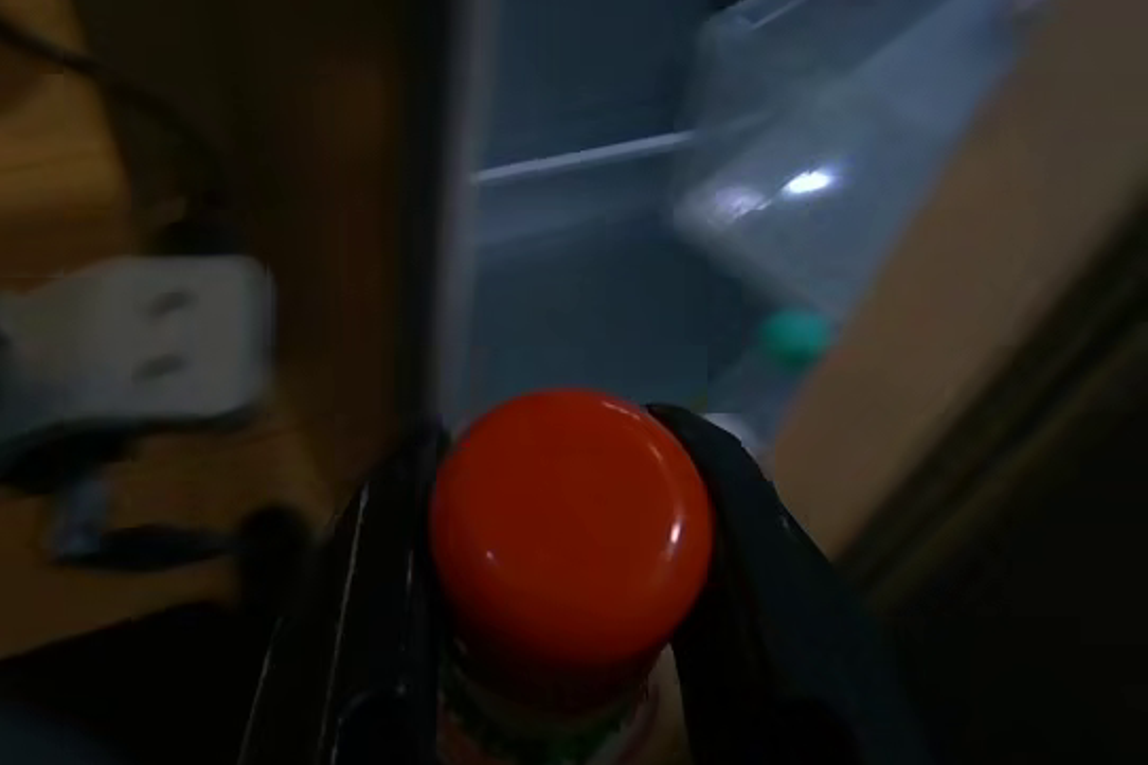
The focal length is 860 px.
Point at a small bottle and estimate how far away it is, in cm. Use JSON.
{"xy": [570, 528], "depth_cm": 7.6}
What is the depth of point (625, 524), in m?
0.076
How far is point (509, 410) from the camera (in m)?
0.087
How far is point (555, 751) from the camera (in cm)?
9.3
